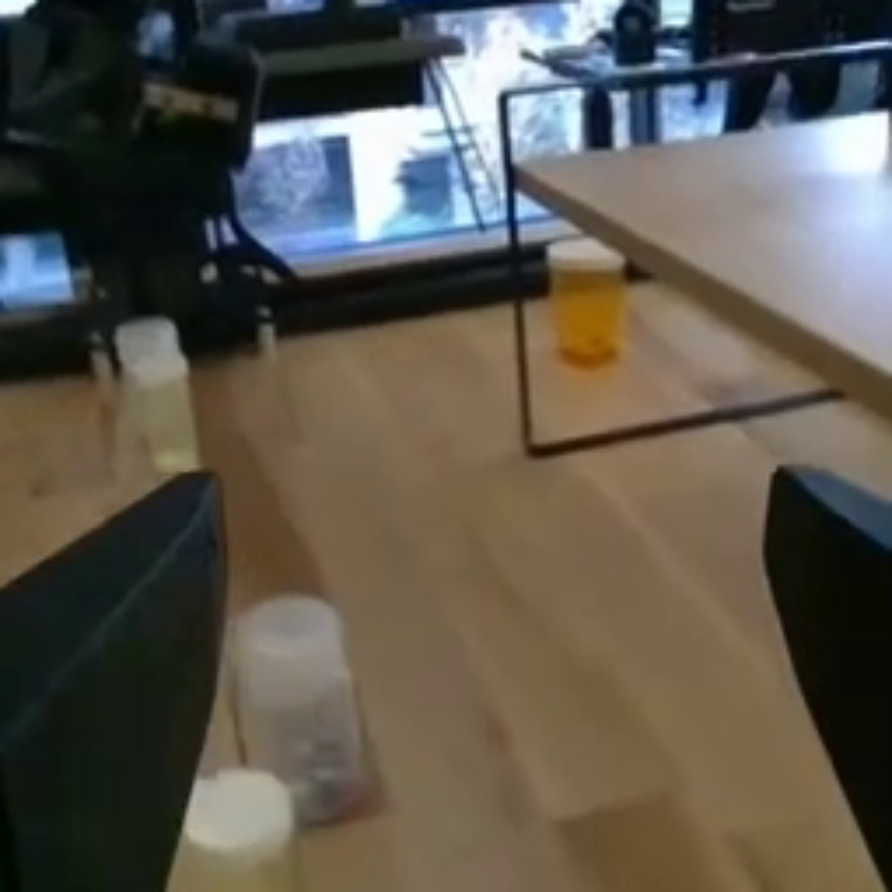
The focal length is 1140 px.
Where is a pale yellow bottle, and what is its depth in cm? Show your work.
Pixel: (239, 802)
Edge pixels: (194, 864), (292, 856)
Size in pixels = √((292 − 194)² + (864 − 856)²) = 98 px
Physical size ≈ 2.2 cm
Distance = focal length × physical size / size in pixels = 1140 × 2.2 / 98 = 25.6 cm
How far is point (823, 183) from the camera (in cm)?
42.5
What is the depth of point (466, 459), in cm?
56.0
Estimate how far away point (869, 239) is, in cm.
35.3
